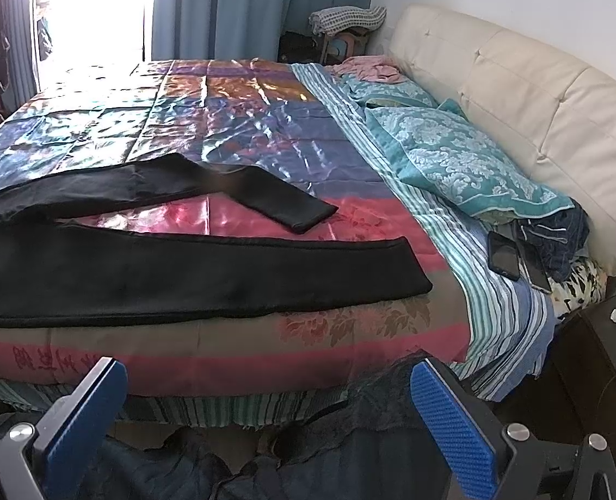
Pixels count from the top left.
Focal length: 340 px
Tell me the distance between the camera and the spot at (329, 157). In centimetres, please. From where the picture was taken, the spot at (329, 157) is about 87.2 cm away.
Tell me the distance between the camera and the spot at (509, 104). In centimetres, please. From where the picture was taken, the spot at (509, 104) is about 90.7 cm away.
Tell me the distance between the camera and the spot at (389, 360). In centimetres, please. From where the picture was taken, the spot at (389, 360) is about 48.2 cm away.
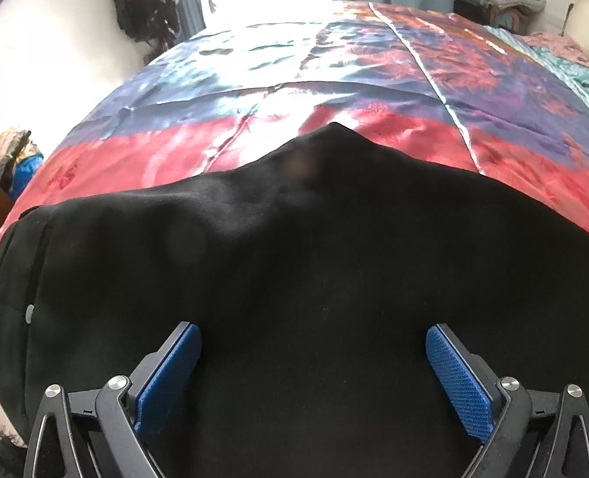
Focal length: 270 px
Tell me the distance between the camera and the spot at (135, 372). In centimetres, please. From where the picture was taken, the spot at (135, 372) is about 6.9 cm away.
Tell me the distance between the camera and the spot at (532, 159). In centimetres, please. From where the picture was taken, the spot at (532, 159) is about 18.6 cm away.
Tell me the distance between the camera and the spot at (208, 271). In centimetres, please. From where the picture was taken, the spot at (208, 271) is about 11.5 cm away.
